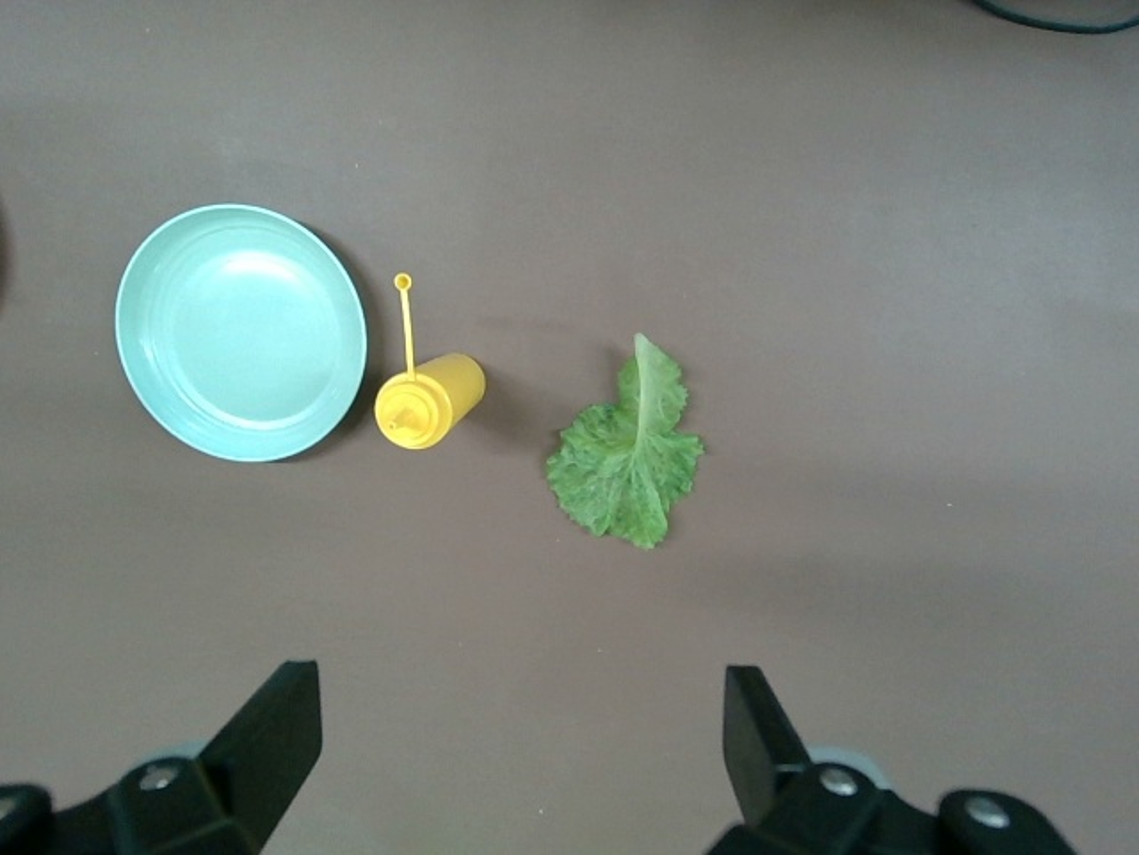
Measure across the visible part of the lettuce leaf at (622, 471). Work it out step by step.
Actual size ≈ 14.3 cm
Opposite edges: (581, 526), (686, 389)
Apparent size = √((686 - 581)² + (526 - 389)²) = 173 px
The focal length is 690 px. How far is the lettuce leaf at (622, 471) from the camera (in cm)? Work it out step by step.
Distance = focal length · actual size / apparent size = 690 · 14.3 / 173 = 57.0 cm
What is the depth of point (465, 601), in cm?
59.5
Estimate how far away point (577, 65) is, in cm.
50.9
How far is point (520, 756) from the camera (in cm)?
62.2
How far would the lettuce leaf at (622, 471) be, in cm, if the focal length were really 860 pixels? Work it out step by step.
Distance = focal length · actual size / apparent size = 860 · 14.3 / 173 = 71.1 cm
